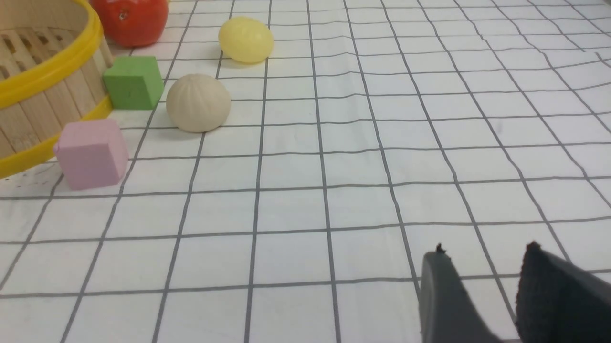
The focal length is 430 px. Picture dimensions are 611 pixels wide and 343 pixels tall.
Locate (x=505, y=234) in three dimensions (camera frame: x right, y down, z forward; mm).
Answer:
(122, 35, 279)

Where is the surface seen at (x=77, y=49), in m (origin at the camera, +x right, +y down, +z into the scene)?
(-0.182, -0.100, 0.334)

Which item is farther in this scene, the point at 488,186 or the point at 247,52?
the point at 247,52

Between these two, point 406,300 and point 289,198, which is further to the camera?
point 289,198

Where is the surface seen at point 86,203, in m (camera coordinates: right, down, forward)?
(-0.158, 0.017, 0.302)

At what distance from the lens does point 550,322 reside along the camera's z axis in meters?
0.10

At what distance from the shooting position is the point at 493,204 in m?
0.30

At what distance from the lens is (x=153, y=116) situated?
0.38m

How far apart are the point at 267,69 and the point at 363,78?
96mm

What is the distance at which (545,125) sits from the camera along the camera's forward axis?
1.190 feet

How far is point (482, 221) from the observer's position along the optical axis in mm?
286

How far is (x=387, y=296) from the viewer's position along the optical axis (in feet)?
0.81

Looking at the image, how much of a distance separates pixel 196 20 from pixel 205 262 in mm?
365

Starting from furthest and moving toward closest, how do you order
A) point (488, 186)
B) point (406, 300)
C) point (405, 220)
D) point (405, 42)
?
1. point (405, 42)
2. point (488, 186)
3. point (405, 220)
4. point (406, 300)

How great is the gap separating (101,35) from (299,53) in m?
0.19

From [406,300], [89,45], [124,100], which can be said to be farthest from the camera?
[124,100]

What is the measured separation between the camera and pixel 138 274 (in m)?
0.26

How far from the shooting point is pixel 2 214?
0.967 feet

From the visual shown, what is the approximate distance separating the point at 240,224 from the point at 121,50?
289mm

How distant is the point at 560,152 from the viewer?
0.34m

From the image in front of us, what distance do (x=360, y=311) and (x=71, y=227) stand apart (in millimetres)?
195

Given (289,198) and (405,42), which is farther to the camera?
(405,42)

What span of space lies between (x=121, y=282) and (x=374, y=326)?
148mm
